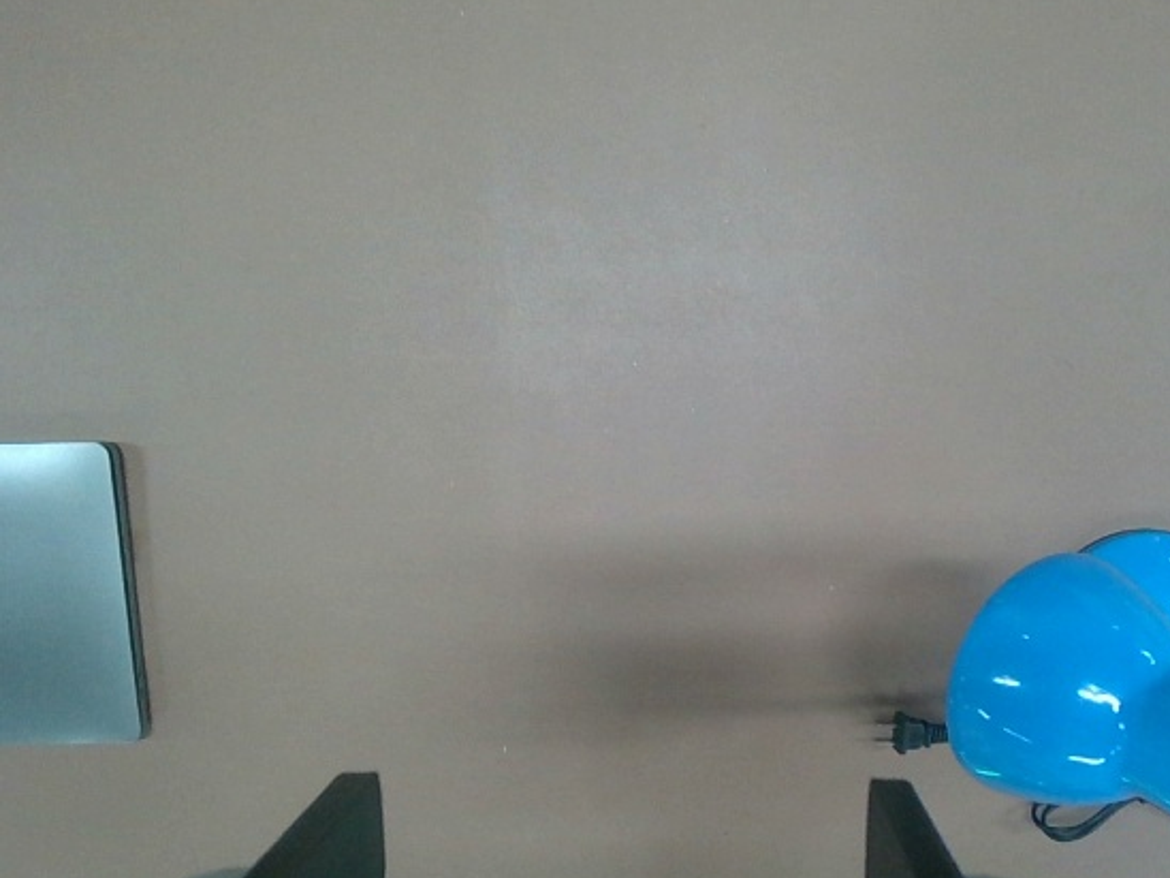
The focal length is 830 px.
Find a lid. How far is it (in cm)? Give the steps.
Location: (71, 592)
Endpoints: (75, 443), (75, 744)
Span in pixels = 744 - 443 = 301 px
Real span ≈ 21.3 cm
Depth = focal length · real span / span in pixels = 830 · 21.3 / 301 = 58.7 cm
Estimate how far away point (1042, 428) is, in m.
0.55
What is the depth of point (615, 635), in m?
0.57
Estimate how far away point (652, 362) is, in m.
0.55
